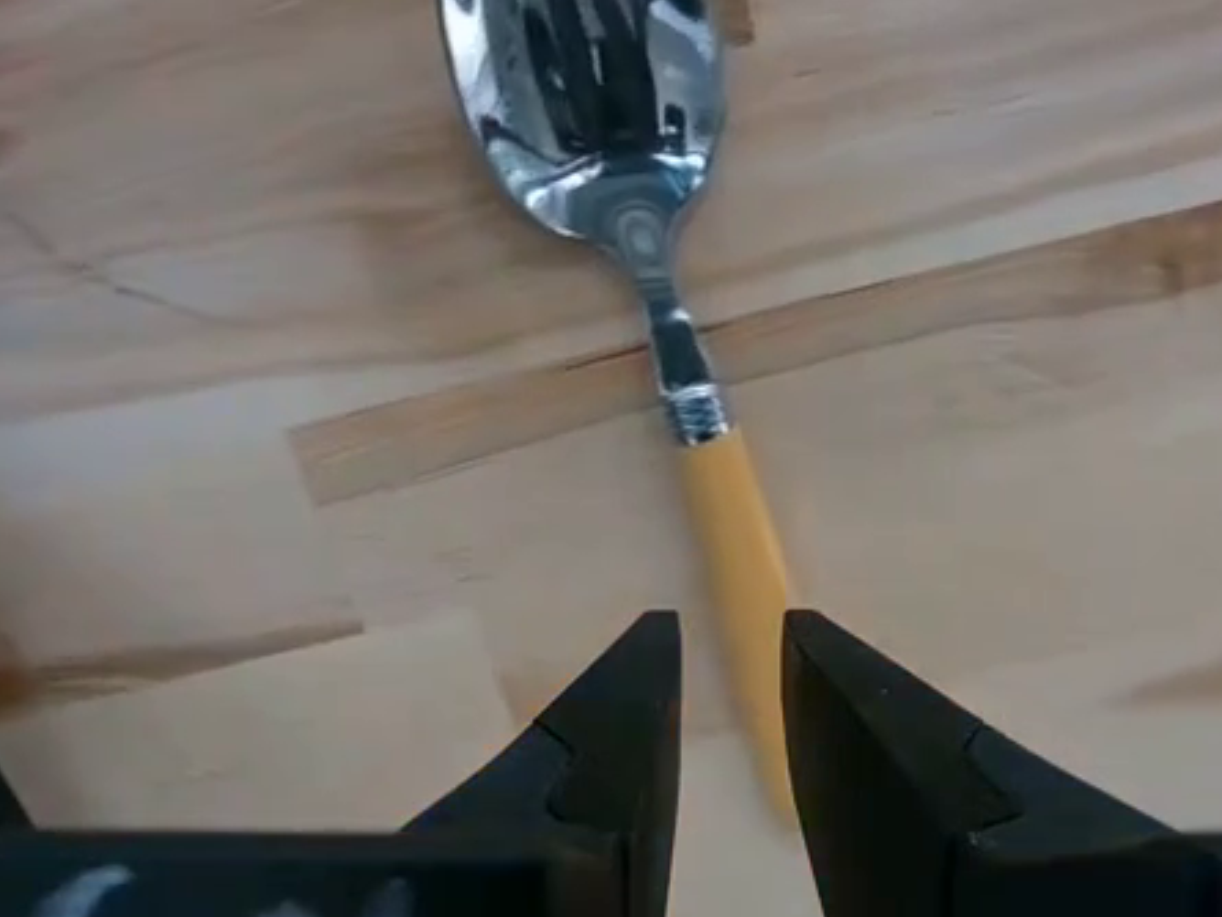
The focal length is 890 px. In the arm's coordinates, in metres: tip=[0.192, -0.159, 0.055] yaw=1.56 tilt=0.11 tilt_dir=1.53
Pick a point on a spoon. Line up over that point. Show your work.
Spoon: at (583, 70)
Going straight down, the gripper lands at: (671, 467)
Error right in the image ≈ -0.016 m
Error up in the image ≈ 0.073 m
Image right, in the arm's axes = (cos(yaw), sin(yaw)) = (cos(1.56), sin(1.56)) = (0.011, 1.000)
Image up, in the arm's axes = (-sin(yaw), cos(yaw)) = (-1.000, 0.011)
Move = error right × image right + error up × image up = -0.016 × (0.011, 1.000) + 0.073 × (-1.000, 0.011) = (-0.073, -0.015) m
Goal = tip + move = (0.192, -0.159) + (-0.073, -0.015) = (0.119, -0.174) m
Distance to move = √((-0.073)² + (-0.015)²) = 0.075 m
Lined up before moving (within 0.02 m)? 0.075 ≥ 0.02, so no
